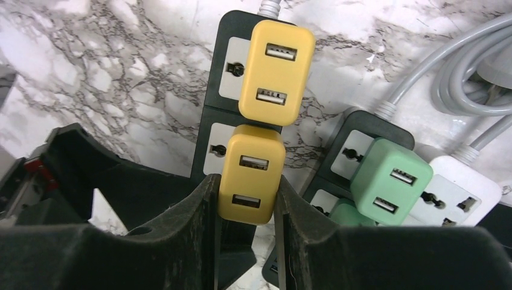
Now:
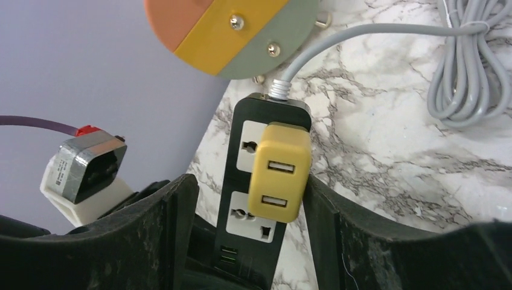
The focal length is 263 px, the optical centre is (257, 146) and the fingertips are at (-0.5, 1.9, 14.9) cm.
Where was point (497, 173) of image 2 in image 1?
[344, 51]
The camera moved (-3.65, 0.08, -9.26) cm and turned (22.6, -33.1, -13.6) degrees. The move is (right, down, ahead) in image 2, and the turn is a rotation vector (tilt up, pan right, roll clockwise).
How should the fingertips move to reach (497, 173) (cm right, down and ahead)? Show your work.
In image 1: (344, 51)
Lens distortion: small
With the camera's turn undone = (344, 51) rotated by (-22.6, 33.1, 13.6) degrees = (591, 198)
Disparity in x = 591 - 497 = 94 px
Pixels from centre = 591 - 257 = 334 px
Depth = (focal length × move right - pixels from centre × move ahead) / disparity = (263 × (-3.65) - 334 × (-9.26)) / 94 = (-959.95 - (-3092.84)) / 94 = 2132.89 / 94 = 22.7 cm
Right of the camera ≈ 21.0 cm
Down from the camera ≈ 2.4 cm
From the fingertips = (right, down, depth) - fingertips = (21.0, 2.4, 22.7) - (-0.5, 1.9, 14.9) = (21.5, 0.5, 7.8) cm
Is that point where the fingertips would close? no
